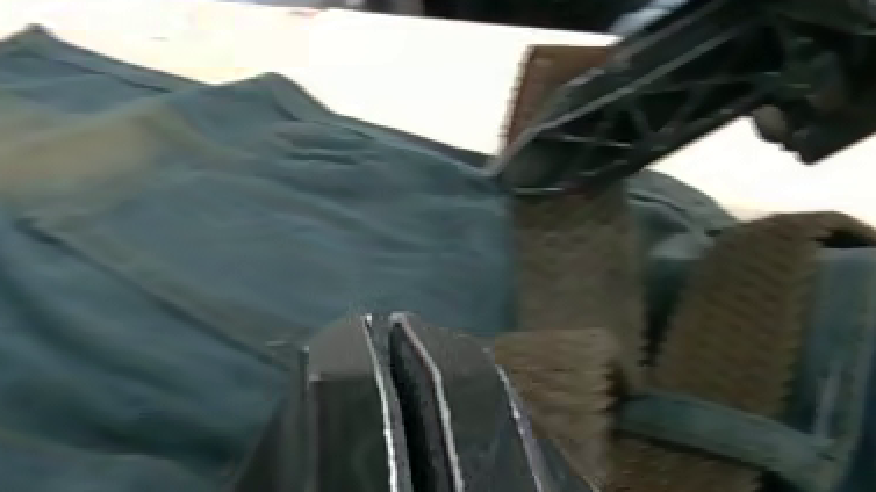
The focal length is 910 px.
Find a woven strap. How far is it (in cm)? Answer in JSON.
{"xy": [735, 335], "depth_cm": 21.6}
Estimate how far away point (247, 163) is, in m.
0.355
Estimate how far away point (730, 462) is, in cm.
18.5
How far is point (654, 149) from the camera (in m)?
0.223
